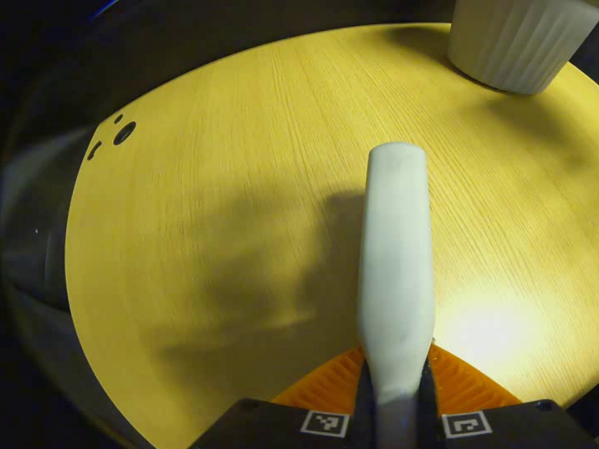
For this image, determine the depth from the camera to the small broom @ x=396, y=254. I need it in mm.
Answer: Around 110 millimeters.
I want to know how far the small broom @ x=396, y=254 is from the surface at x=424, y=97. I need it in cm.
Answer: Around 26.1 centimeters.
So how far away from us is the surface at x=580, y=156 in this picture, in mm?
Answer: Around 178 millimeters.
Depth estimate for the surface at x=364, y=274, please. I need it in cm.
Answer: Around 11.5 centimeters.
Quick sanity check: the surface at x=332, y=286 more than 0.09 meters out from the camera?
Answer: Yep.
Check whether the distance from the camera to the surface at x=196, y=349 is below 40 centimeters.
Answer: Yep.
